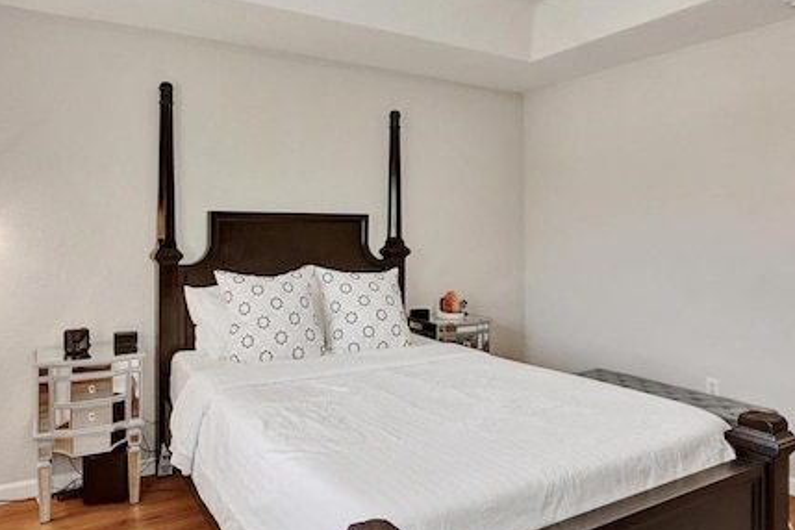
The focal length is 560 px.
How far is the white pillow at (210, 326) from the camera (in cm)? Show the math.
Edges: (203, 286), (217, 358)
Actual size ≈ 37.7 cm
Size in the image = √((217 - 203)² + (358 - 286)²) = 73 px
Distance from the camera = focal length · actual size / size in the image = 560 · 37.7 / 73 = 289.2 cm
